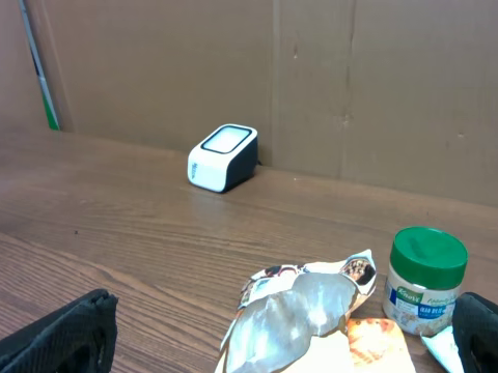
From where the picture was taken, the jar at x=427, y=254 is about 30 cm away.
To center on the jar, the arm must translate right.
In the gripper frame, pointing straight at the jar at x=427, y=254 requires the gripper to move down.
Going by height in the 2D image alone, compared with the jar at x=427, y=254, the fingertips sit lower.
